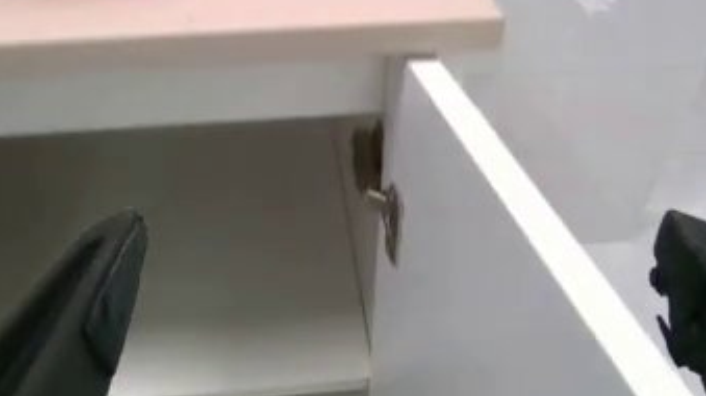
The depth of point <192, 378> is 59.7 cm.
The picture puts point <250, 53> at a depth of 32.7 cm.
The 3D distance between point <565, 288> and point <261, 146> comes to 60.8 cm.
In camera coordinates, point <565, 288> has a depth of 23.7 cm.
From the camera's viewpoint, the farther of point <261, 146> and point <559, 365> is point <261, 146>.
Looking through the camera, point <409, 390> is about 46.2 cm away.
